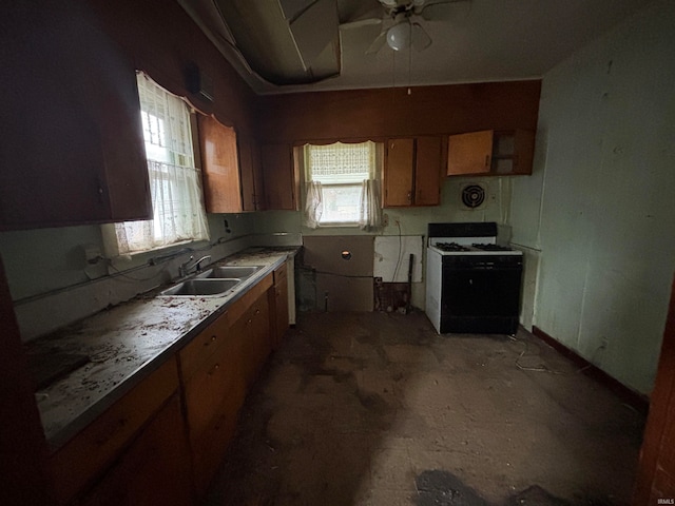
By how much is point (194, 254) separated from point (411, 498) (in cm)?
215

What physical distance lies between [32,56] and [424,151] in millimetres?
2918

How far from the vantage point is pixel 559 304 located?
252 centimetres

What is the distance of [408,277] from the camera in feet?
11.5

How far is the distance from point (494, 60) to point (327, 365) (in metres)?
3.10

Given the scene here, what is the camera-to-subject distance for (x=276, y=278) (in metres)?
2.59

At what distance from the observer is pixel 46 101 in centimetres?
85

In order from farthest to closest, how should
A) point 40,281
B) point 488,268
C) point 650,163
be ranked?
1. point 488,268
2. point 650,163
3. point 40,281

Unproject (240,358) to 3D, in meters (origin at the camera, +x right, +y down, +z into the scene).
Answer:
(-0.63, 0.69, 1.79)

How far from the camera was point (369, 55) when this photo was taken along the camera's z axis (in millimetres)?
2318

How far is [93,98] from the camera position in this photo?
3.33 feet

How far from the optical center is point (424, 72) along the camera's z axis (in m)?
2.66

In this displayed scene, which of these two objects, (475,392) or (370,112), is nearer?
(475,392)

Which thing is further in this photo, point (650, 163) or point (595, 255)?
point (595, 255)

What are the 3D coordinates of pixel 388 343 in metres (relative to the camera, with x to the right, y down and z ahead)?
(0.52, 0.92, 2.80)

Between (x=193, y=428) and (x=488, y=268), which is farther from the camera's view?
(x=488, y=268)

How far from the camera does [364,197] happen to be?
10.8ft

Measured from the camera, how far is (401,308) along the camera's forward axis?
11.7ft

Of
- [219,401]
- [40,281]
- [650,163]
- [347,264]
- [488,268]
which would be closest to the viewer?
[40,281]

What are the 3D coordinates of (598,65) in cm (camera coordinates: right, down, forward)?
(200, -144, 211)

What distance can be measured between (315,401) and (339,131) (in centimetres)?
264

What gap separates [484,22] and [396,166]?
1.37 m

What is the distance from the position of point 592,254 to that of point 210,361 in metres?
2.80
